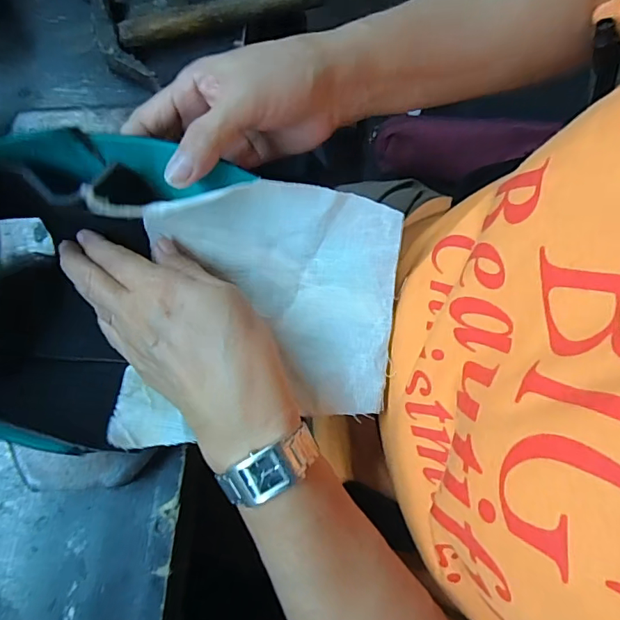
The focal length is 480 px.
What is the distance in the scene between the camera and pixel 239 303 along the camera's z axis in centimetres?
25.0

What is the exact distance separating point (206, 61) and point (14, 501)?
0.991ft

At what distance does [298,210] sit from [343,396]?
0.378 feet

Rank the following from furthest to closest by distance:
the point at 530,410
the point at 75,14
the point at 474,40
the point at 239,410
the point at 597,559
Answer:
the point at 75,14 > the point at 474,40 > the point at 239,410 > the point at 530,410 > the point at 597,559

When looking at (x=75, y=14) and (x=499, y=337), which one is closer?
(x=499, y=337)

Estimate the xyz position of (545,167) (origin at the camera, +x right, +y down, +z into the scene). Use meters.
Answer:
(0.104, -0.064, 0.230)

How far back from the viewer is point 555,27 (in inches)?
11.85

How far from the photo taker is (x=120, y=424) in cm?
26.3

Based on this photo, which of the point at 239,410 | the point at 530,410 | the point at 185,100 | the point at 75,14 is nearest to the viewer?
the point at 530,410

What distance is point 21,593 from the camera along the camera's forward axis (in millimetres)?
285

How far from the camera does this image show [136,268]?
0.26 m

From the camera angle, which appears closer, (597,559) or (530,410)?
(597,559)

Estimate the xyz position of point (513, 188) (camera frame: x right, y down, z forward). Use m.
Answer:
(0.097, -0.059, 0.247)

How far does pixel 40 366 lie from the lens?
0.895 ft

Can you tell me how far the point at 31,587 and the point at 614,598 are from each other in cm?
31.3

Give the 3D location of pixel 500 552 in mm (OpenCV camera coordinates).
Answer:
(75, 97, 202)

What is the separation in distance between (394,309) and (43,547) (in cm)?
27.4

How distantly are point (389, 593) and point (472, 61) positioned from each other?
0.986 feet

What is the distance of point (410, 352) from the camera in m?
0.29

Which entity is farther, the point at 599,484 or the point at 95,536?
the point at 95,536

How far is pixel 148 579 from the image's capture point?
0.962 ft

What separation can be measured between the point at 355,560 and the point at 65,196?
23.4 cm

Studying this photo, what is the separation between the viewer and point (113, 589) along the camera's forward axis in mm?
289
